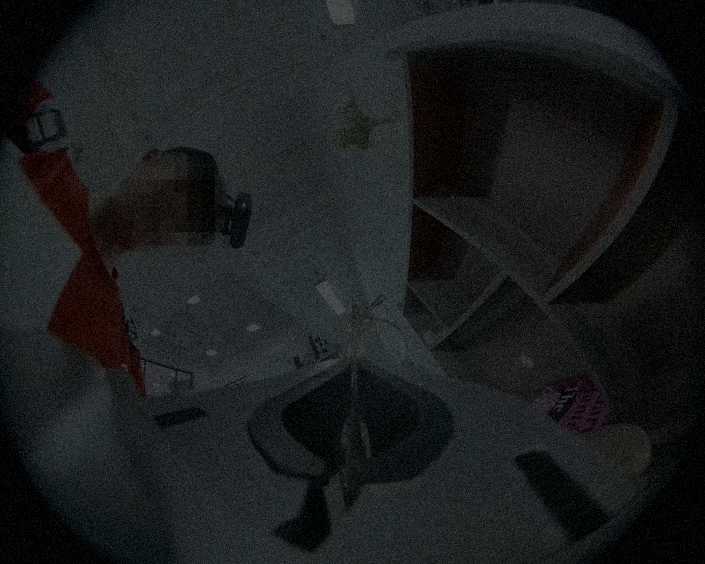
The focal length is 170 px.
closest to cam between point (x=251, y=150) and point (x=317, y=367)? point (x=317, y=367)
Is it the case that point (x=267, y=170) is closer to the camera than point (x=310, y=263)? yes
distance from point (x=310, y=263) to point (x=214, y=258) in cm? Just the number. 132.0
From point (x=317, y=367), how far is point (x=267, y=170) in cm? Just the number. 188.4
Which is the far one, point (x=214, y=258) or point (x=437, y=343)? point (x=214, y=258)
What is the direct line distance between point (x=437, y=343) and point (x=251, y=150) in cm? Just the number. 198.6
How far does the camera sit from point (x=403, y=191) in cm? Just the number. 51.9
